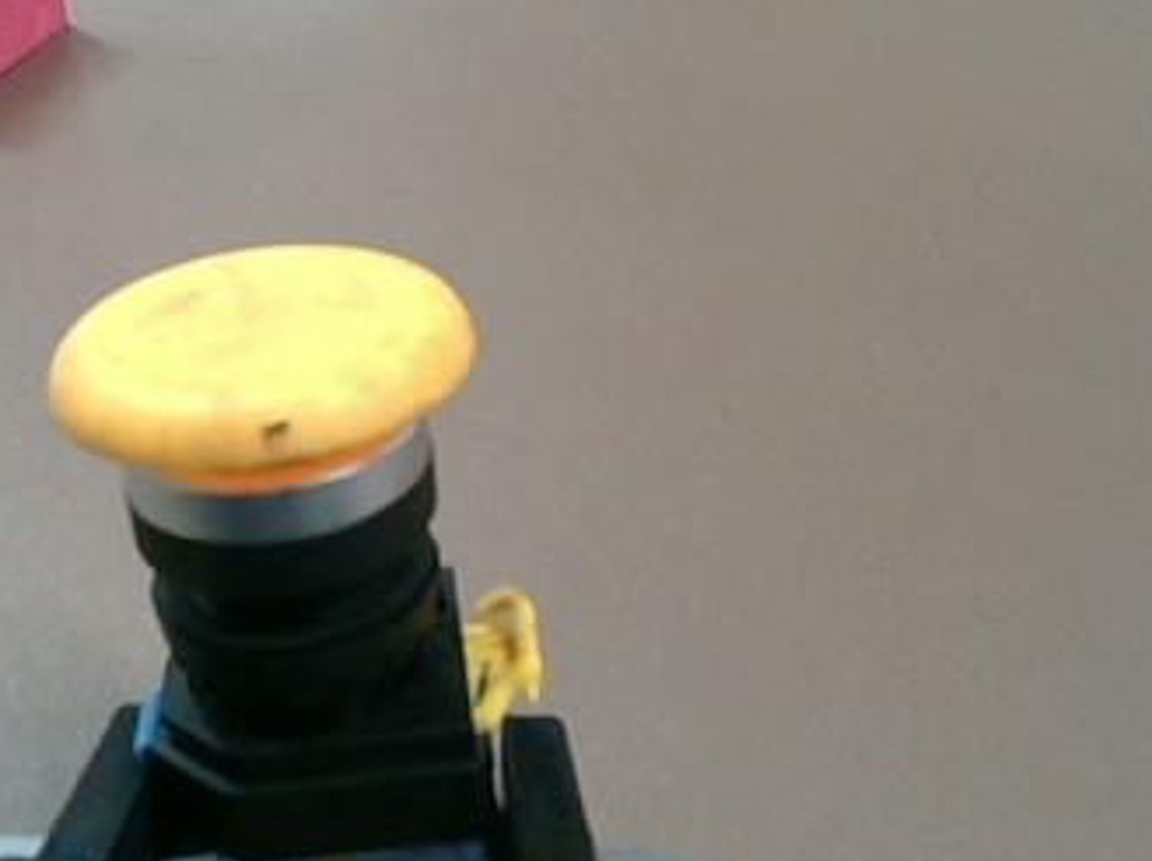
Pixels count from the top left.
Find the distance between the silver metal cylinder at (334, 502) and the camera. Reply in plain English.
In this image, the depth of the silver metal cylinder at (334, 502) is roughly 0.118 m.
